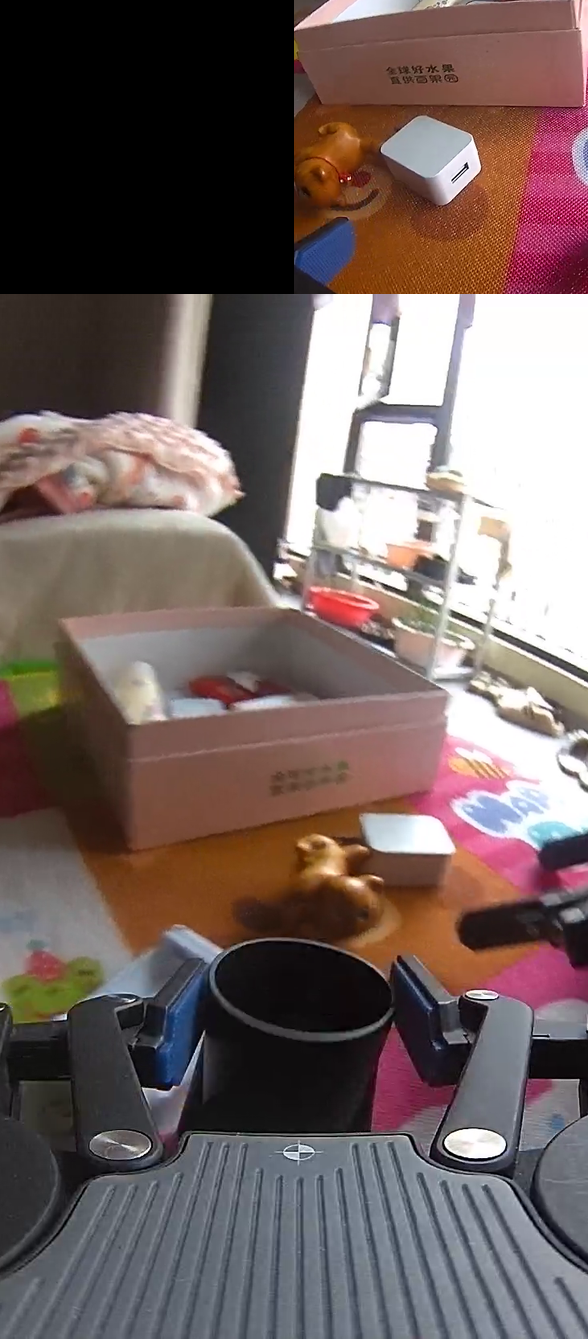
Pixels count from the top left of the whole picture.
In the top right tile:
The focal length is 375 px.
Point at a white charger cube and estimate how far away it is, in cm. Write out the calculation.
Pixel: (432, 159)
Edges: (404, 185), (461, 129)
Apparent span = √((461 - 404)² + (185 - 129)²) = 80 px
True span ≈ 4.1 cm
Distance = focal length · true span / apparent span = 375 · 4.1 / 80 = 19.2 cm
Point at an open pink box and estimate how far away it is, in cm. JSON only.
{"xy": [450, 64], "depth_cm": 22.1}
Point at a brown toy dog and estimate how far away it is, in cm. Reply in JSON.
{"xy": [327, 167], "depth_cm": 19.2}
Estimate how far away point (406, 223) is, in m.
0.180
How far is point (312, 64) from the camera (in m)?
0.256
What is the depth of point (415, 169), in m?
0.177
